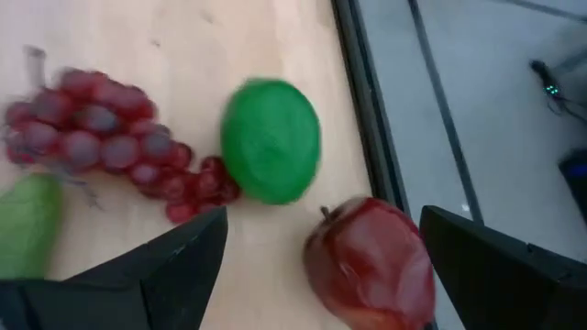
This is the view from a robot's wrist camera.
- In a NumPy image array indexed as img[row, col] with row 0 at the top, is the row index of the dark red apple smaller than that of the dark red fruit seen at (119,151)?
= no
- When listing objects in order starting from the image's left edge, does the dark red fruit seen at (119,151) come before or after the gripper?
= before
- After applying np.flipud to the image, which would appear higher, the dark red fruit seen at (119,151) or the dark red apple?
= the dark red apple
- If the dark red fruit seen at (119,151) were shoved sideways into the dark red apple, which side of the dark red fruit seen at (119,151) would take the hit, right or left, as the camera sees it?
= right
